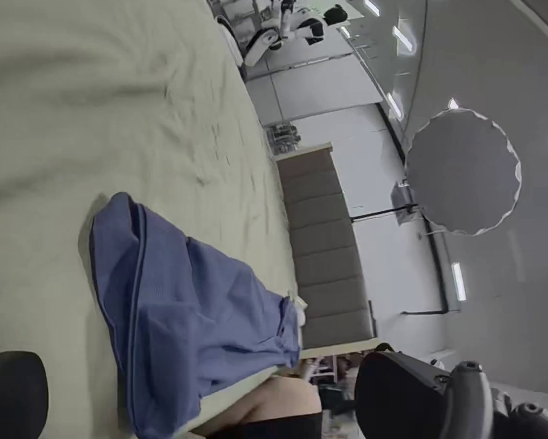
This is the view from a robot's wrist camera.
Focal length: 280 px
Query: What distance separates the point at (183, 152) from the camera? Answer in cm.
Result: Approx. 29.5 centimetres
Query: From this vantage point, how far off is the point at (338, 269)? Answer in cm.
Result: Approx. 140.6 centimetres
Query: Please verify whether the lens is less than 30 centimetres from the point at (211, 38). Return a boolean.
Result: False
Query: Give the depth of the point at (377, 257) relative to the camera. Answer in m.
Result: Approx. 7.726 metres
